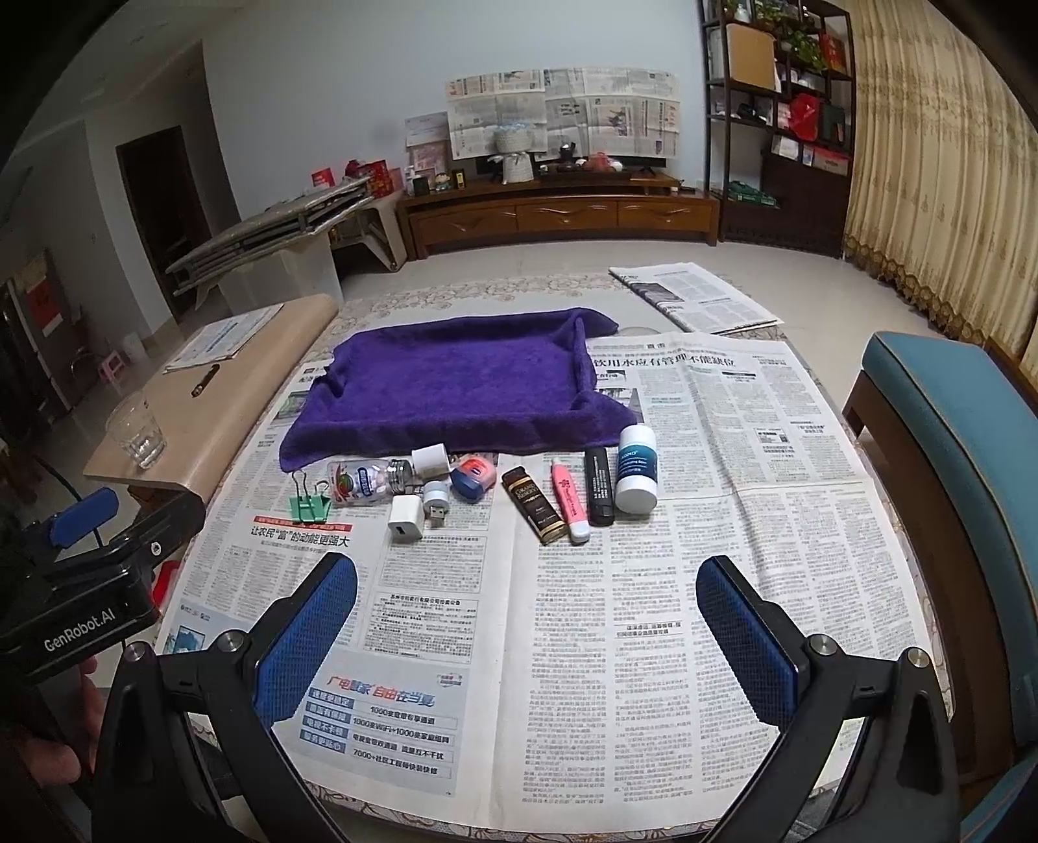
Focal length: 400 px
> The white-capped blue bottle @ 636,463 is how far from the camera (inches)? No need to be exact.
13
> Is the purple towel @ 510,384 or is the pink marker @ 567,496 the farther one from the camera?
purple towel
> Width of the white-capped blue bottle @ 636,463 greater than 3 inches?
No
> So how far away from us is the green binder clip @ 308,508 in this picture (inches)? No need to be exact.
14
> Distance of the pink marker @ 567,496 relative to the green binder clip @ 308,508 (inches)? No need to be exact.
10
